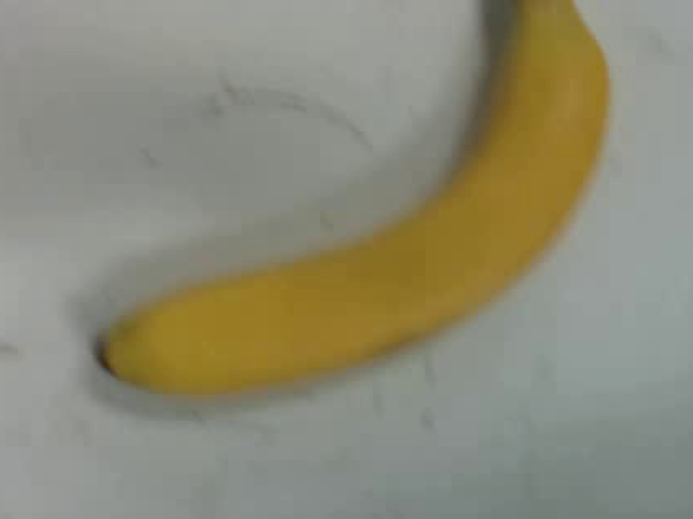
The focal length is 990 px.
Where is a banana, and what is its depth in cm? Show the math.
Pixel: (388, 265)
Edges: (197, 395), (606, 68)
Size in pixels = √((606 − 197)² + (395 − 68)²) = 524 px
Actual size ≈ 16.6 cm
Depth = focal length × actual size / size in pixels = 990 × 16.6 / 524 = 31.4 cm
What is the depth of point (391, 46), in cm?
32.6
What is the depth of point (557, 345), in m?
0.357
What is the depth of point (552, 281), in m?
0.352
